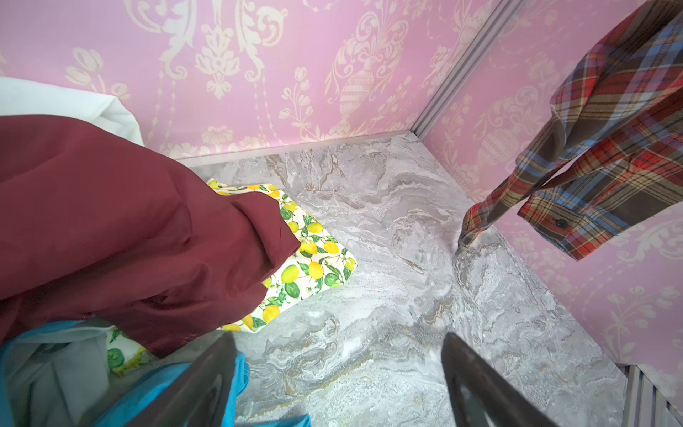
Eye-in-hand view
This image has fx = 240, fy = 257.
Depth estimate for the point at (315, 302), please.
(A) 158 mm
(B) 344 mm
(B) 344 mm
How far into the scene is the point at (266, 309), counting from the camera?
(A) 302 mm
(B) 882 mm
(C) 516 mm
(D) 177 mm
(A) 302 mm
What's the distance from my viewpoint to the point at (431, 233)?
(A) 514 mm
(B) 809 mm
(A) 514 mm
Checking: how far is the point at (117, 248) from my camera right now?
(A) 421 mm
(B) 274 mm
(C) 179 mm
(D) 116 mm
(C) 179 mm
